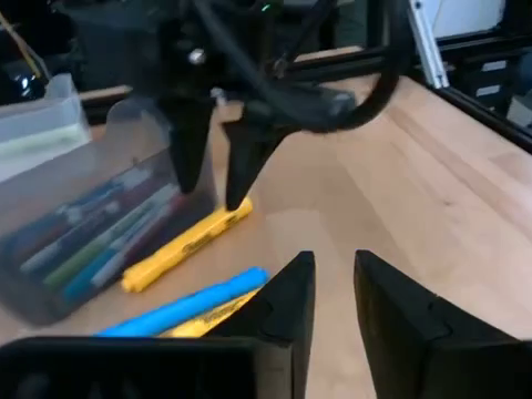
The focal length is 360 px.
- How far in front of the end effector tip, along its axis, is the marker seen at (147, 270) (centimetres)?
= 13.4
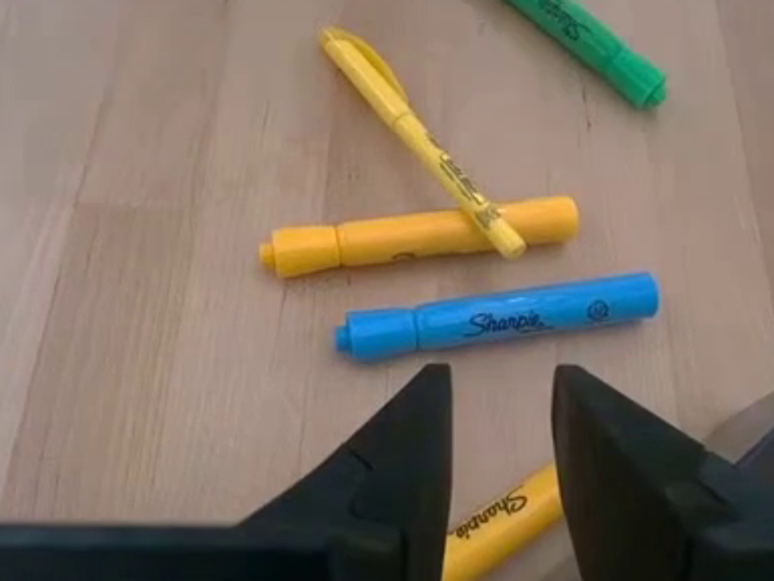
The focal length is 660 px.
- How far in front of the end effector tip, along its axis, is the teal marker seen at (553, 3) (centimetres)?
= 22.6
